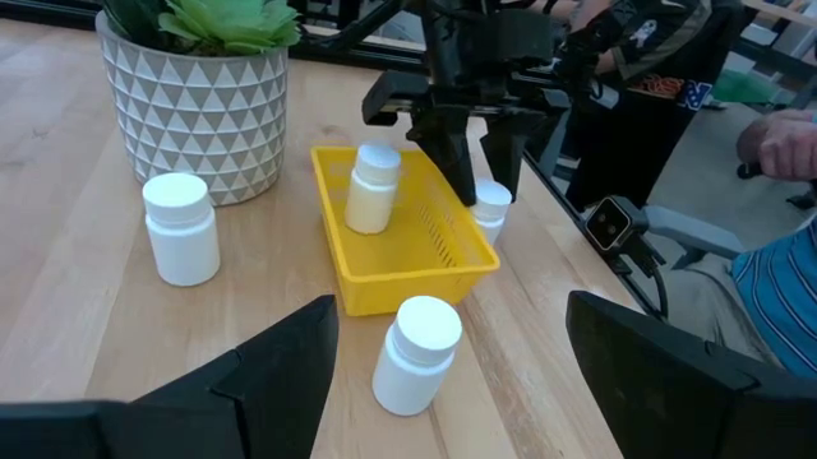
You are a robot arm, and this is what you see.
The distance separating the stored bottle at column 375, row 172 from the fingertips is 9.3 inches.
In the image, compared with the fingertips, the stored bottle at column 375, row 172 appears higher.
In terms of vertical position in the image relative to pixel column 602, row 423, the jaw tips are further up.
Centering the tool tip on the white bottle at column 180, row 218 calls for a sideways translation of 6.0 inches to the left.
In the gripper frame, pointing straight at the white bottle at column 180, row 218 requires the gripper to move down.
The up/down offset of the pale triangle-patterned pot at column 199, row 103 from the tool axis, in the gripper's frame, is 1.7 inches up.
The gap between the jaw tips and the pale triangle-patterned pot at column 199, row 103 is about 10.4 inches.
